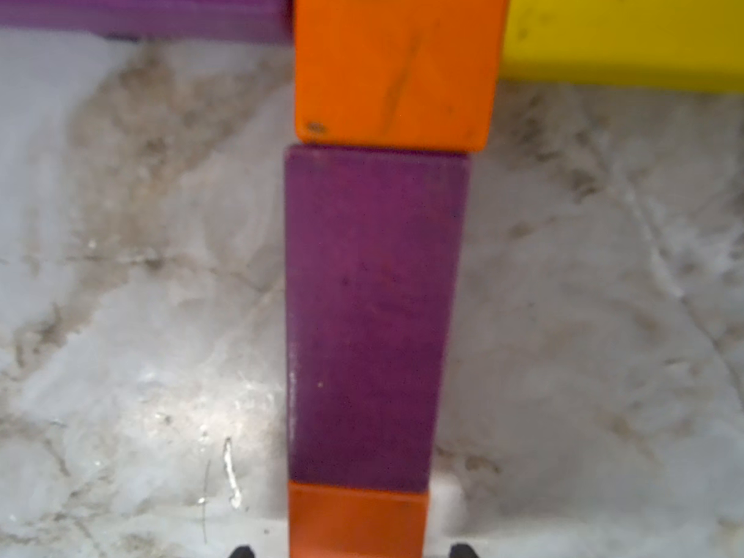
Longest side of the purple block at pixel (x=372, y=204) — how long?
6 cm
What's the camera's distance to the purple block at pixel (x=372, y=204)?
6 cm
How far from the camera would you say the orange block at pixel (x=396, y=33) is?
6 cm
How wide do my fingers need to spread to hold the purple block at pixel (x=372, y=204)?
3 cm
